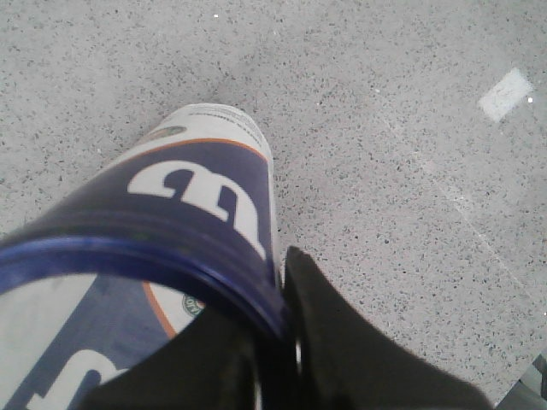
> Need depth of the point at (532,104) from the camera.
The point at (532,104) lies at roughly 14 inches from the camera.
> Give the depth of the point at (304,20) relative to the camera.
In this image, the depth of the point at (304,20) is roughly 13 inches.
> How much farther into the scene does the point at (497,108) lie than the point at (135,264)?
The point at (497,108) is farther from the camera than the point at (135,264) by 10 inches.
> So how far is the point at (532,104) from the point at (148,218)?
The distance of the point at (532,104) from the point at (148,218) is about 14 inches.
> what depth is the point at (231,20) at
Seen from the camera, the point at (231,20) lies at a depth of 12 inches.
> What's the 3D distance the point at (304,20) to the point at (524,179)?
The straight-line distance between the point at (304,20) and the point at (524,179) is 8 inches.
